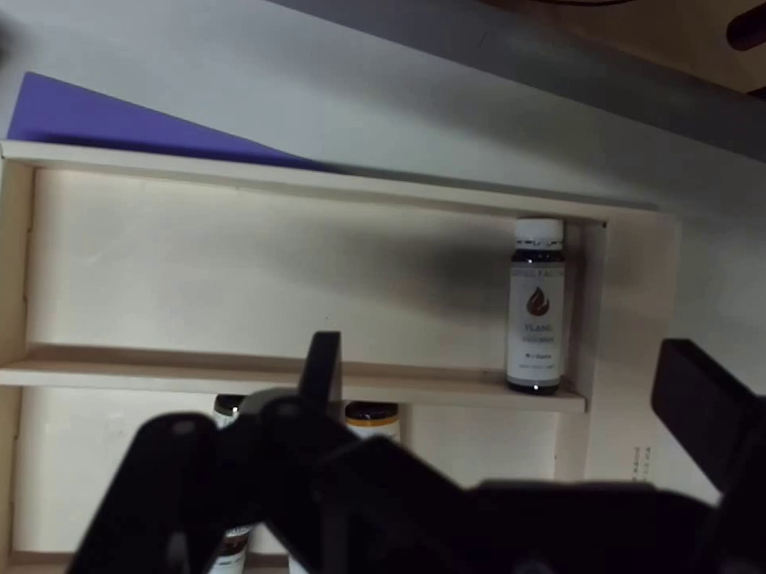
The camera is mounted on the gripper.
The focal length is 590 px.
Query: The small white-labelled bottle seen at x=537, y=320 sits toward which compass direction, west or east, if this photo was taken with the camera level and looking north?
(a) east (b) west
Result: a
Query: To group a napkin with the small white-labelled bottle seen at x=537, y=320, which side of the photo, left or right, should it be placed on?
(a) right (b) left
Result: a
